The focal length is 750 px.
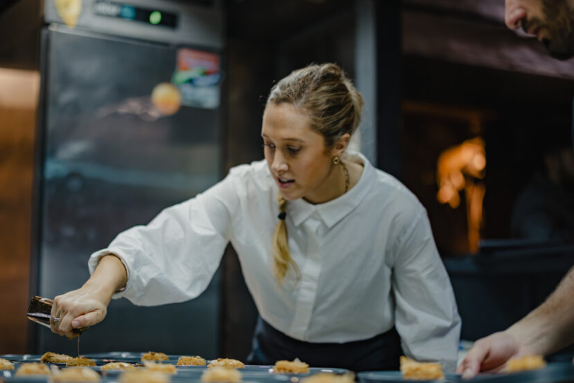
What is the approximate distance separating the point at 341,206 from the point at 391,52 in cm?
132

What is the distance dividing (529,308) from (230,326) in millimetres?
1353

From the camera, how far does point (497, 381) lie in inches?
34.1

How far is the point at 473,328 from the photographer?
3.16 meters

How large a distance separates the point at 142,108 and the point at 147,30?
356mm

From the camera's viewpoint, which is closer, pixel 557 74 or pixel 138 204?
pixel 138 204

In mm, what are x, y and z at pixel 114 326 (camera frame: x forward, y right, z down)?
(3185, -736, 574)

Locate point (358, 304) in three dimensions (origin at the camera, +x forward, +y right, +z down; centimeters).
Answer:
(189, 18, 28)

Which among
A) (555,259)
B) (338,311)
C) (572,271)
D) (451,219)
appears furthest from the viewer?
(451,219)

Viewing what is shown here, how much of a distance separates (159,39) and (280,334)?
1873 millimetres

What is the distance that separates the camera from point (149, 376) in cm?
87

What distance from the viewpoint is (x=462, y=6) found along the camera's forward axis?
3445 millimetres

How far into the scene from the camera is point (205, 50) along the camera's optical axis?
11.5 feet

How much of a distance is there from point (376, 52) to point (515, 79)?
4.79 ft

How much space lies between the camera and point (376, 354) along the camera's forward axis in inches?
74.7

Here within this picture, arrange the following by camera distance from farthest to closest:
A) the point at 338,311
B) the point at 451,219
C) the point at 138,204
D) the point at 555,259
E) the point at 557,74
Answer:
the point at 451,219 → the point at 557,74 → the point at 138,204 → the point at 555,259 → the point at 338,311

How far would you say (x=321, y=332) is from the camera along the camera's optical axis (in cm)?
189

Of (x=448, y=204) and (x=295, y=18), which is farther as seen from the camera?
(x=448, y=204)

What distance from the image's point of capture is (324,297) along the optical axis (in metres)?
1.88

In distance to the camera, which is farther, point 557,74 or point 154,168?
point 557,74

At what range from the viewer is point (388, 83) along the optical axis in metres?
3.00

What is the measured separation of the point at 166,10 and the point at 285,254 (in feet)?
6.19

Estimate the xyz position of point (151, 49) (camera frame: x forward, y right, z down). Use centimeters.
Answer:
(336, -61, -64)
